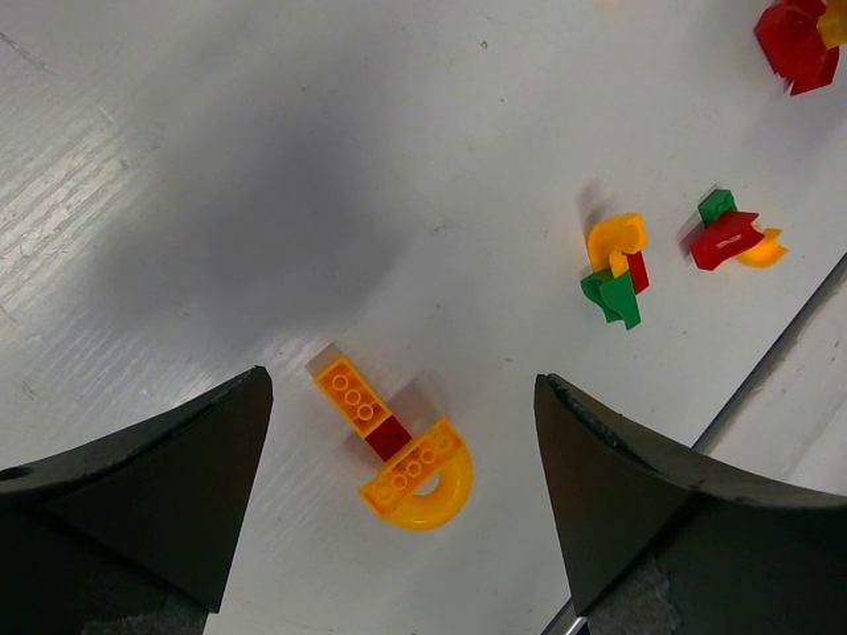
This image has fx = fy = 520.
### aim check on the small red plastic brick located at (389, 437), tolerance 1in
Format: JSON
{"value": false}

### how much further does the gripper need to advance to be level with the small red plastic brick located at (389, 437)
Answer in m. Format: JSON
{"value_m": 0.023}

